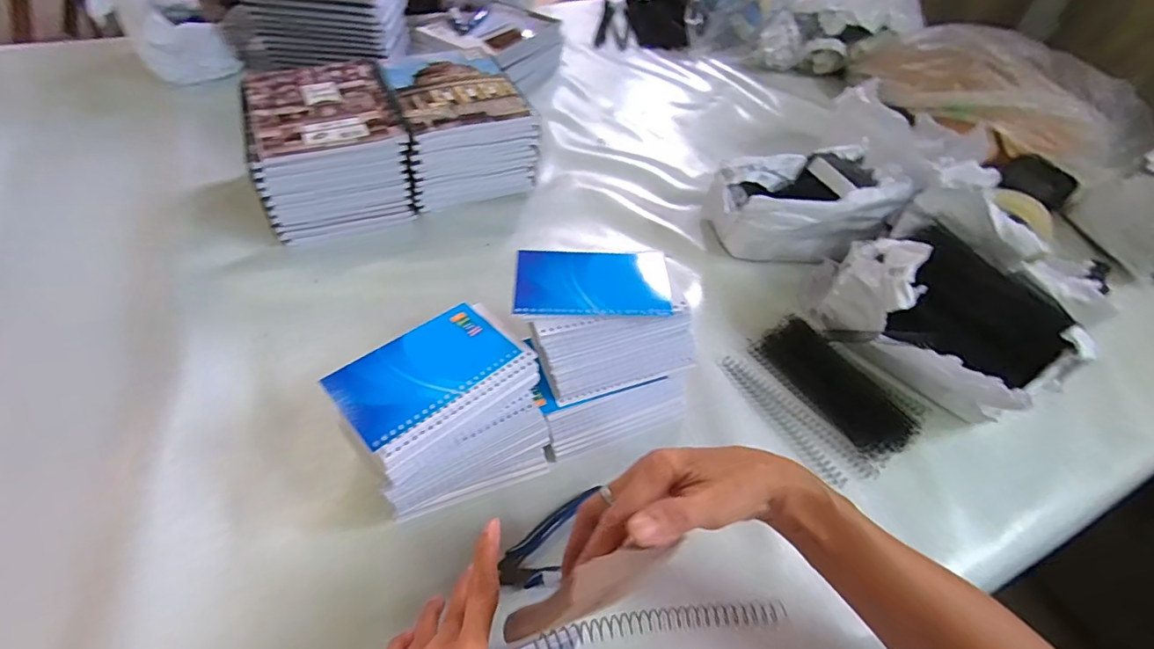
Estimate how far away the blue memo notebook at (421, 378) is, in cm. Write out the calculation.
Endpoints: (346, 419), (494, 325)
Physical span ≈ 13.5 cm
Apparent span = √((494 - 346)² + (419 - 325)²) = 175 px
Focal length ≈ 500 px
Depth = focal length · physical span / apparent span = 500 · 13.5 / 175 = 38.6 cm
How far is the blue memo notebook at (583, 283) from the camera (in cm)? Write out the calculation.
Endpoints: (514, 286), (671, 286)
Physical span ≈ 13.4 cm
Apparent span = 671 - 514 = 157 px
Depth = focal length · physical span / apparent span = 500 · 13.4 / 157 = 42.7 cm
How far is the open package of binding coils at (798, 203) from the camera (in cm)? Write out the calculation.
Endpoints: (705, 216), (918, 190)
Physical span ≈ 26.0 cm
Apparent span = √((918 - 705)² + (216 - 190)²) = 215 px
Depth = focal length · physical span / apparent span = 500 · 26.0 / 215 = 60.5 cm
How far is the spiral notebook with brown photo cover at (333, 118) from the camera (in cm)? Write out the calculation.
Endpoints: (246, 129), (394, 99)
Physical span ≈ 17.7 cm
Apparent span = √((394 - 246)² + (129 - 99)²) = 151 px
Depth = focal length · physical span / apparent span = 500 · 17.7 / 151 = 58.6 cm
